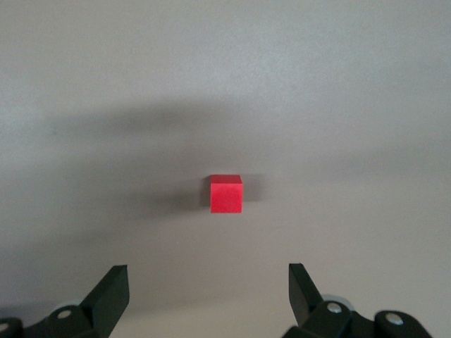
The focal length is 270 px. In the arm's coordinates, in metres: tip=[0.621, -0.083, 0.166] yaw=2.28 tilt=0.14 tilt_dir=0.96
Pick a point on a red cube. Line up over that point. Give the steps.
Red cube: pixel (226, 186)
Spot straight below the gripper: (211, 193)
Offset right in the picture ≈ 0.017 m
Offset up in the picture ≈ 0.006 m
Picture right, in the arm's axes = (cos(yaw), sin(yaw)) = (cos(2.28), sin(2.28)) = (-0.651, 0.759)
Picture up, in the arm's axes = (-sin(yaw), cos(yaw)) = (-0.759, -0.651)
Move = offset right · picture right + offset up · picture up = 0.017 · (-0.651, 0.759) + 0.006 · (-0.759, -0.651) = (-0.016, 0.009) m
New position = tip + move = (0.621, -0.083) + (-0.016, 0.009) = (0.605, -0.074) m
Length of the move = √((-0.016)² + 0.009²) = 0.018 m
Lined up before moving (within 0.02 m)? 0.018 < 0.02, so yes
